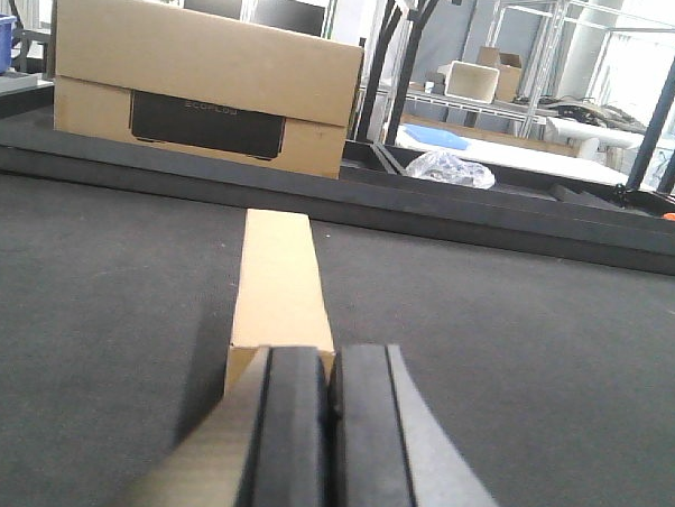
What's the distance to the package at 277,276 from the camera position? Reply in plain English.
362 millimeters, roughly.

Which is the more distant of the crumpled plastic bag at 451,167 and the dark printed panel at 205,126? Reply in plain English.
The crumpled plastic bag sits farther back.

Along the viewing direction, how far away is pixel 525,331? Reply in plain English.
It's 728 millimeters away.

